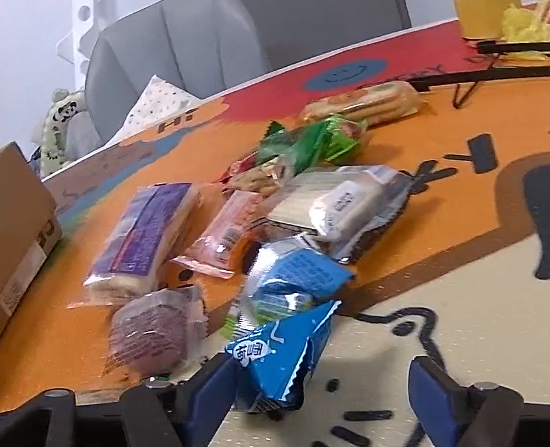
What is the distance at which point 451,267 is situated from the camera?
203 millimetres

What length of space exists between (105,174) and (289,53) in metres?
1.634

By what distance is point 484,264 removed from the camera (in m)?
0.197

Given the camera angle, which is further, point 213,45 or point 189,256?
point 213,45

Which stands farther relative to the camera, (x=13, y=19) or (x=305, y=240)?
(x=13, y=19)

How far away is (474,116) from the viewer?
0.314m

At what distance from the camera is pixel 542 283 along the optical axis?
0.569 feet

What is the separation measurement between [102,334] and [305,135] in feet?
0.581

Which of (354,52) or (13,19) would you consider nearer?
(354,52)

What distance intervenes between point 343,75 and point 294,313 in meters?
0.382

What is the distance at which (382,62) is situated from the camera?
1.625ft

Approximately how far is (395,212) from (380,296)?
48 mm

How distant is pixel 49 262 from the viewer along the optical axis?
0.378m

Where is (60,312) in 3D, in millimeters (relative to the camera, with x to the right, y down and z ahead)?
(-151, 59, 298)

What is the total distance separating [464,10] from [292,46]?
5.250 feet

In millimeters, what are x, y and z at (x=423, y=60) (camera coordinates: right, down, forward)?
(153, -174, 456)

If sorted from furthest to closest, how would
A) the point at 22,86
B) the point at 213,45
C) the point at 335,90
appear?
the point at 22,86 > the point at 213,45 > the point at 335,90

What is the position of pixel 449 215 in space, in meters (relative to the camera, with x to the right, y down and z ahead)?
(0.091, -0.005, 0.234)

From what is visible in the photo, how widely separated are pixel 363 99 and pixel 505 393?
29.4 cm

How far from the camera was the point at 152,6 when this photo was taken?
1118 millimetres

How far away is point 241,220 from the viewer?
0.877 ft

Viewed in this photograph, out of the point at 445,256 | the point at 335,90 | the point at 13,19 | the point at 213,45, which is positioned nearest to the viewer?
the point at 445,256

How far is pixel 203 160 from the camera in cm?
42.6
